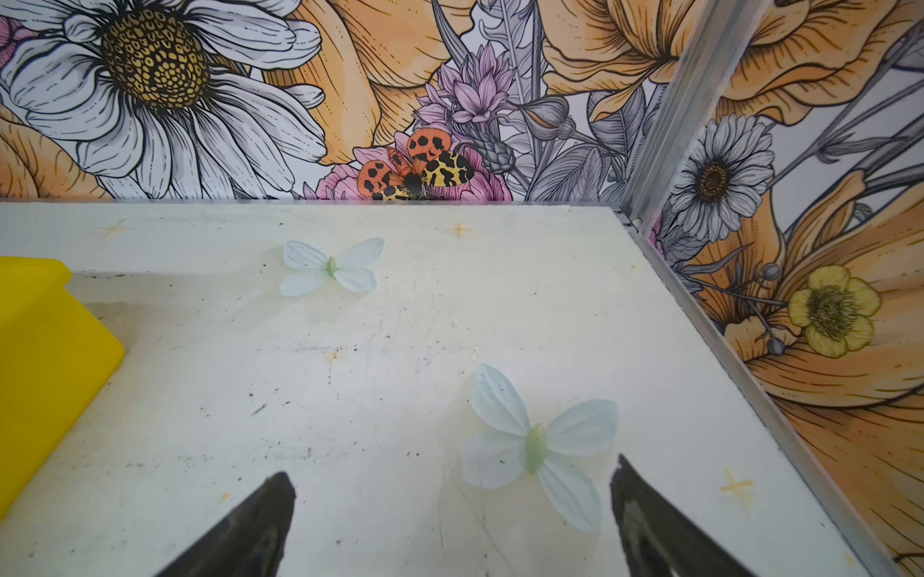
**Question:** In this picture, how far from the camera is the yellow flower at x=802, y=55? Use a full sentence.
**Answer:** The scene depth at the yellow flower at x=802, y=55 is 26.2 cm.

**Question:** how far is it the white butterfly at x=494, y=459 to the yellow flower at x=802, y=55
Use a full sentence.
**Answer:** Measured point to point, the white butterfly at x=494, y=459 and the yellow flower at x=802, y=55 are 38.5 cm apart.

